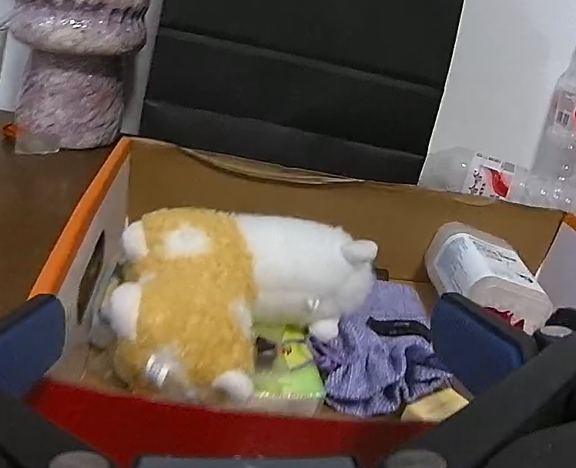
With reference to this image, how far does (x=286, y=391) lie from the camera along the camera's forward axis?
0.245 metres

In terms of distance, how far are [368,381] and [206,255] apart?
9.5cm

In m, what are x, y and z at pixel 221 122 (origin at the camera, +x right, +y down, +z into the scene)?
(-0.057, -0.095, 0.487)

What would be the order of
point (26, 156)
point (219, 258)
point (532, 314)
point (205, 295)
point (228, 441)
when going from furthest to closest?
point (26, 156)
point (532, 314)
point (219, 258)
point (205, 295)
point (228, 441)

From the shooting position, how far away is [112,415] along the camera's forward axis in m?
0.155

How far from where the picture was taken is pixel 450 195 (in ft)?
1.271

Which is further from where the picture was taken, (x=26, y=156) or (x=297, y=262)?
(x=26, y=156)

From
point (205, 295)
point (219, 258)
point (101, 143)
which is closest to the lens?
point (205, 295)

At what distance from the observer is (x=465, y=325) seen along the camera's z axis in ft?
0.420

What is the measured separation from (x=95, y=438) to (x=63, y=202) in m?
0.291

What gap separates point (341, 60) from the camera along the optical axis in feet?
1.553

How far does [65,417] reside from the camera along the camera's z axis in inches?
6.07

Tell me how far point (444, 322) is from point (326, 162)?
37.4cm

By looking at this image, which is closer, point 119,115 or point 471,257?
point 471,257

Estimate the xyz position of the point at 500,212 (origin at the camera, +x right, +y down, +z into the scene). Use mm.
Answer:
(154, -13, 398)

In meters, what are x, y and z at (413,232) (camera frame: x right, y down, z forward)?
(0.087, 0.000, 0.395)

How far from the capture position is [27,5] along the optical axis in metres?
0.445

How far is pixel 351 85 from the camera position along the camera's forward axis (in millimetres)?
482

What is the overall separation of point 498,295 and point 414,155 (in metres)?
0.209

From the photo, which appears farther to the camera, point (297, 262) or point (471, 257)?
point (471, 257)

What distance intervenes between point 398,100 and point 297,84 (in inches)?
3.51

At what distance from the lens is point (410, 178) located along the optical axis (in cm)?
51.2

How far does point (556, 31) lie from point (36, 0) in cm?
54.3
